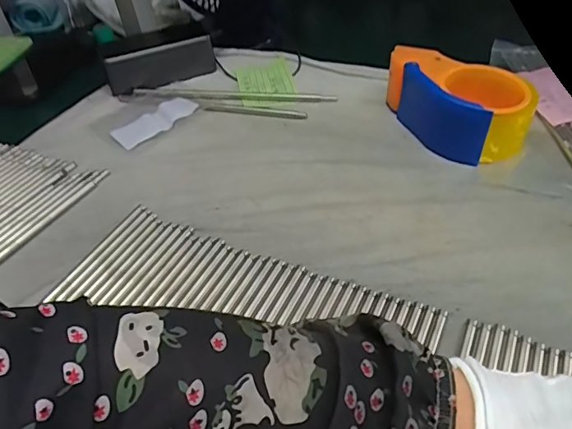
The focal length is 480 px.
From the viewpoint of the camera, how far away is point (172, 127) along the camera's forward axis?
0.52m

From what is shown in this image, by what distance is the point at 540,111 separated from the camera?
18.57 inches

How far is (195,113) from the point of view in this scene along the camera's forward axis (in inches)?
20.99

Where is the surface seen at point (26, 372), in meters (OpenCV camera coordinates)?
(-0.088, 0.054, 0.165)

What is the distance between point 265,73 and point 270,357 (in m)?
0.45

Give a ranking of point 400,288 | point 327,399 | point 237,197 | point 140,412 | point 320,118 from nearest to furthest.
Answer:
point 140,412
point 327,399
point 400,288
point 237,197
point 320,118

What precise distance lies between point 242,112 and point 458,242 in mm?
275

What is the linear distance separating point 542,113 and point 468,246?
0.19 m

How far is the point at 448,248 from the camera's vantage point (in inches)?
14.48

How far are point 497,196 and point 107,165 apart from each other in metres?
0.36

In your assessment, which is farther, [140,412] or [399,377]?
[399,377]

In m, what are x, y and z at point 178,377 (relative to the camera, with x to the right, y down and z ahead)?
(-0.042, 0.063, 0.188)

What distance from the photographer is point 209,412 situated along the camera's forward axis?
7.35 inches

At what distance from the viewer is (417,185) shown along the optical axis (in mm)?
423

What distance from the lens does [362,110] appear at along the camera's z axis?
520mm

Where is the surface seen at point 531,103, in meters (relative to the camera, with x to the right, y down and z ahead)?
(0.212, -0.096, 0.419)

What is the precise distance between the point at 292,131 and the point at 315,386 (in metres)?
0.34

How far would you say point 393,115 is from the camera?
0.51 metres

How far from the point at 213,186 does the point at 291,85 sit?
209mm

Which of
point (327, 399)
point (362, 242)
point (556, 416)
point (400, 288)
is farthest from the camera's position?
point (362, 242)

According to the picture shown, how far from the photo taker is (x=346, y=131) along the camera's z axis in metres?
0.50

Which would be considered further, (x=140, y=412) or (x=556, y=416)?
(x=556, y=416)

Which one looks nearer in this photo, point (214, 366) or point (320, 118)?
point (214, 366)
